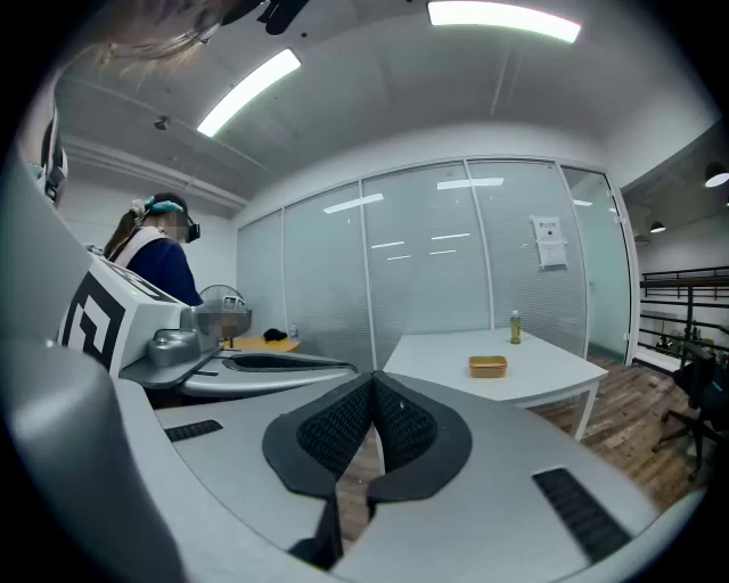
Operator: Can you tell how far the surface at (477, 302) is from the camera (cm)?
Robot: 130.2 centimetres.
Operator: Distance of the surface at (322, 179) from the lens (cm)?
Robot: 173.7 centimetres.
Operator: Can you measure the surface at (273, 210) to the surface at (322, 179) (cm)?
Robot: 76.8 centimetres.
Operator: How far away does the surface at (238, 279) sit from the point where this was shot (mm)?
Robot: 2158 millimetres.
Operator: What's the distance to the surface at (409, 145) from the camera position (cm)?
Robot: 144.7 centimetres.
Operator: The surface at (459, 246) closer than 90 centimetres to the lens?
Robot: No.
